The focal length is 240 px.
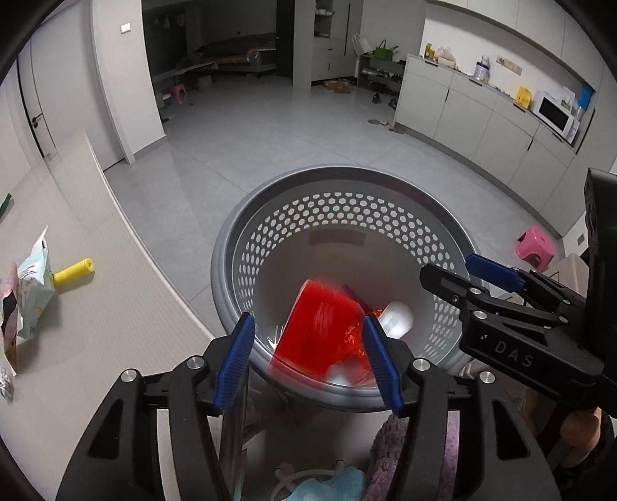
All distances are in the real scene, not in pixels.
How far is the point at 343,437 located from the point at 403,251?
0.694 m

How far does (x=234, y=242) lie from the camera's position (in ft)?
0.690

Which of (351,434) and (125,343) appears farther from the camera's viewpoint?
(351,434)

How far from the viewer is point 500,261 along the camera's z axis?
3.660 ft

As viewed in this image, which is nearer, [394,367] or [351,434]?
[394,367]

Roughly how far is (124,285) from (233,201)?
1.239 m

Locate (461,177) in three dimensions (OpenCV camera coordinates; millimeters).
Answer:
(1283, -673, 1604)

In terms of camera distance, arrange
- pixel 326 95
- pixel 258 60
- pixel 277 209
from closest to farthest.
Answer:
pixel 277 209
pixel 326 95
pixel 258 60

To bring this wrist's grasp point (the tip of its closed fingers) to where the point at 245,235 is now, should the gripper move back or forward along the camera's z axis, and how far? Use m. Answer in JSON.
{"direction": "forward", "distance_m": 0.103}

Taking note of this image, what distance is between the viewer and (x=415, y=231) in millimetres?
286

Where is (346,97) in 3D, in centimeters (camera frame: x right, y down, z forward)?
(50.7, -213.3, 258.7)

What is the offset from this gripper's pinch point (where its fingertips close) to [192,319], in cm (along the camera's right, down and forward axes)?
(-7.5, 0.5, 0.6)

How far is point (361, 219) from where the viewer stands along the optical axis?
0.326 meters

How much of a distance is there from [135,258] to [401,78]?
3.898 metres

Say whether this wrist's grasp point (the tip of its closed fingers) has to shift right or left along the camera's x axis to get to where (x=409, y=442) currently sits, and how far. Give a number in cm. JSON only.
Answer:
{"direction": "right", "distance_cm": 2.6}

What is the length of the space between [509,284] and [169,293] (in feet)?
0.857

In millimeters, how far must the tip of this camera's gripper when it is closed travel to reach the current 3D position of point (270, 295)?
199

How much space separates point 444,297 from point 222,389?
5.06 inches

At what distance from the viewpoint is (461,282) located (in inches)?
4.81

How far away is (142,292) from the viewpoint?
5.67 inches

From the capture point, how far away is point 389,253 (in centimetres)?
33.4

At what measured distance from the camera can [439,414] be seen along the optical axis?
4.8 cm

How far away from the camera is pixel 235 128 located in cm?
189.3

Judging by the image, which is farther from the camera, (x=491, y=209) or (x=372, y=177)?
(x=491, y=209)

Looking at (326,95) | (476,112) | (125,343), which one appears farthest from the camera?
(326,95)

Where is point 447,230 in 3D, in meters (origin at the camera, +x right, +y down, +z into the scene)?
(0.161, -0.032, 0.239)
